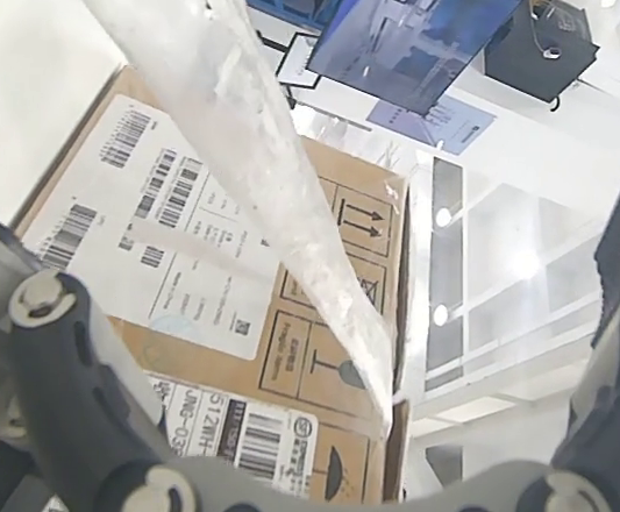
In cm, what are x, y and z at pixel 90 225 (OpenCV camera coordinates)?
(-8.8, -1.3, 23.2)

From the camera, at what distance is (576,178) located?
461.4 centimetres

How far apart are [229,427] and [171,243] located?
0.254 feet

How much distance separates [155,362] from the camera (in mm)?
221

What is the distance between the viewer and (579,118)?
4263mm

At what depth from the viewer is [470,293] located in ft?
17.253

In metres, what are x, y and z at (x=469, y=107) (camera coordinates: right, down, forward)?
(1.217, -1.114, 4.073)

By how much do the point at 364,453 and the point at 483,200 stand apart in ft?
17.415

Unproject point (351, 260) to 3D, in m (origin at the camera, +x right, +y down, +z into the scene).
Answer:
(0.020, 0.002, 0.266)

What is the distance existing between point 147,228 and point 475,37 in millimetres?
2880

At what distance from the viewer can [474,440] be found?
17.409ft

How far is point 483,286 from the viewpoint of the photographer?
5.248 metres

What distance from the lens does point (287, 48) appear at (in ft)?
10.925

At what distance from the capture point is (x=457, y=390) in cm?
492.6

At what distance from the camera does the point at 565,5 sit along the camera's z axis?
11.997 feet
